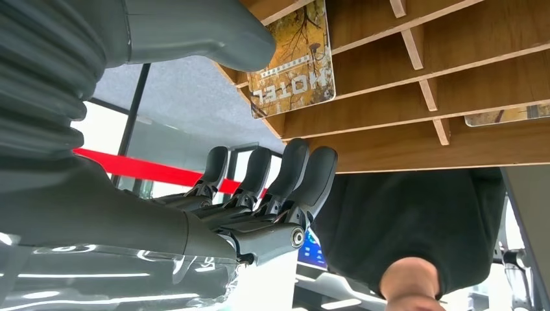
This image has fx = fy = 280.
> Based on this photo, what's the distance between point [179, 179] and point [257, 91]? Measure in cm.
~57 cm
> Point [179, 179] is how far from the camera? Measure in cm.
~66 cm
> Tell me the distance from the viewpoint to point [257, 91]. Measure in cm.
~14 cm
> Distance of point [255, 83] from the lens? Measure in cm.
~14 cm
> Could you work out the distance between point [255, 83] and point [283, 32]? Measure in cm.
~3 cm
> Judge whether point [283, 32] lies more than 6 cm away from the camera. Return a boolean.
true
